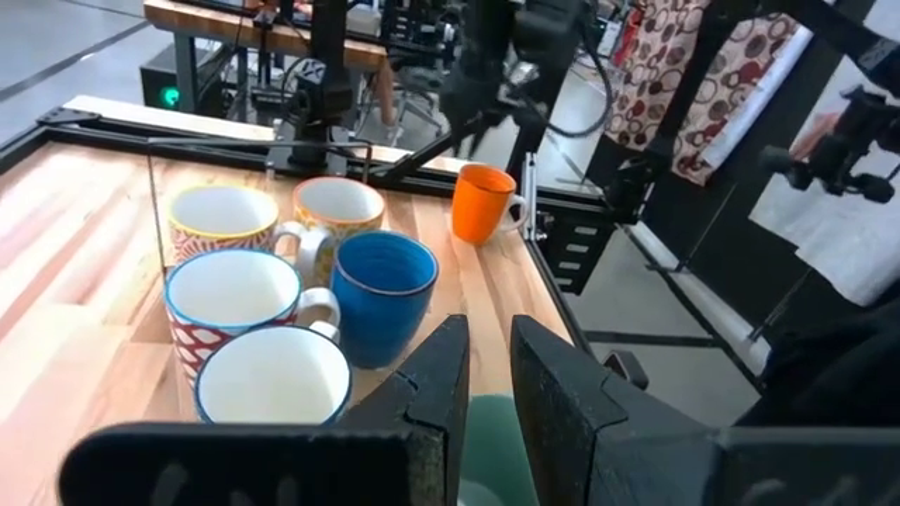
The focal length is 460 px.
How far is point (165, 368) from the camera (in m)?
0.415
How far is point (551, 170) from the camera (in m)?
3.561
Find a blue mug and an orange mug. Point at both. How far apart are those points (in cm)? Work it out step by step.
Blue mug: pixel (386, 266), depth ~ 41.7 cm
Orange mug: pixel (485, 197), depth ~ 65.4 cm
Difference across the image ~ 14.3 cm
Depth difference = 65.4 - 41.7 = 23.7 cm
Straight-line distance = sqrt(difference across the image**2 + depth difference**2) = sqrt(14.3**2 + 23.7**2) = 27.7 cm
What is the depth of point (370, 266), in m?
0.412
